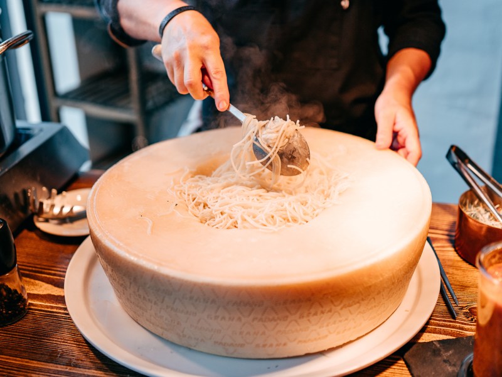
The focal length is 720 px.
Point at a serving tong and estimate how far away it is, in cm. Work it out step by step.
Location: (53, 207)
Endpoints: (28, 198), (84, 217)
Apparent span = sqrt((84 - 28)**2 + (217 - 198)**2) = 59 px
True span ~ 8.2 cm
Distance from the camera = focal length * true span / apparent span = 720 * 8.2 / 59 = 100.1 cm
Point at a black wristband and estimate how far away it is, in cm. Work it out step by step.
Location: (172, 16)
Endpoints: (159, 29), (190, 5)
Apparent span = sqrt((190 - 159)**2 + (29 - 5)**2) = 39 px
True span ~ 5.2 cm
Distance from the camera = focal length * true span / apparent span = 720 * 5.2 / 39 = 96.0 cm
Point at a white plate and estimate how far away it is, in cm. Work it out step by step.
Location: (68, 226)
Endpoints: (53, 234), (90, 188)
Apparent span = sqrt((90 - 53)**2 + (234 - 188)**2) = 59 px
True span ~ 8.0 cm
Distance from the camera = focal length * true span / apparent span = 720 * 8.0 / 59 = 97.6 cm
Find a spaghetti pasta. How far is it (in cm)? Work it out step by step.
Location: (260, 185)
Endpoints: (173, 195), (344, 176)
Apparent span = sqrt((344 - 173)**2 + (195 - 176)**2) = 172 px
True span ~ 21.8 cm
Distance from the camera = focal length * true span / apparent span = 720 * 21.8 / 172 = 91.3 cm
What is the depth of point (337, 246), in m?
0.771
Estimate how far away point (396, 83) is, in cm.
105.9
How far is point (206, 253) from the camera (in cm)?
76.6
